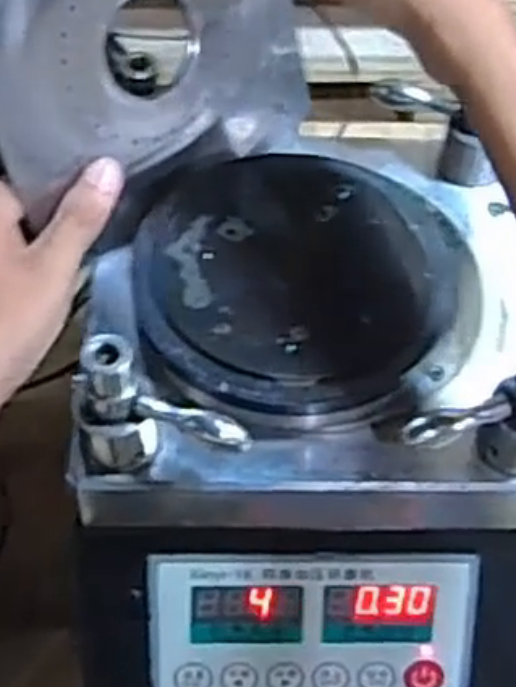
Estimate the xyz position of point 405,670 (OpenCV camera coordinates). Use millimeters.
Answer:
(72, 158, 519)

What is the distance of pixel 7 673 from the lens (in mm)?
635

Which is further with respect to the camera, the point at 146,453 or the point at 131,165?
the point at 131,165

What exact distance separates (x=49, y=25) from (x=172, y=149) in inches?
3.58

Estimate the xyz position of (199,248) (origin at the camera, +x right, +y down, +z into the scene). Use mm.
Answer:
(-27, -45, 496)

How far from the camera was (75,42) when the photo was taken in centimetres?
47.6

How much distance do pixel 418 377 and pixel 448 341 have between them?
0.027 meters

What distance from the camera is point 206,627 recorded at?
51.2 cm

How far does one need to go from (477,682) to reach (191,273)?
0.804ft

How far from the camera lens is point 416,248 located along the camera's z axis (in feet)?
1.626

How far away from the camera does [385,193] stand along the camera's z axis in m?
0.521

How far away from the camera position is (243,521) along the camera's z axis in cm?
48.2

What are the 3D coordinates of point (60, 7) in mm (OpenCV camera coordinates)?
(-86, -148, 466)

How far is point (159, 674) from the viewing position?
0.515m

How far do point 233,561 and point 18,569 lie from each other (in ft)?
0.651

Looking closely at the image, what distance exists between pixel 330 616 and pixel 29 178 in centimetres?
24.8

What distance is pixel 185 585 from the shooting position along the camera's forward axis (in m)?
0.497

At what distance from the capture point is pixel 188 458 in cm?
46.9

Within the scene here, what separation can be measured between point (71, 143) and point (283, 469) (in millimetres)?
178

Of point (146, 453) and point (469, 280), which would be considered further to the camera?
point (469, 280)
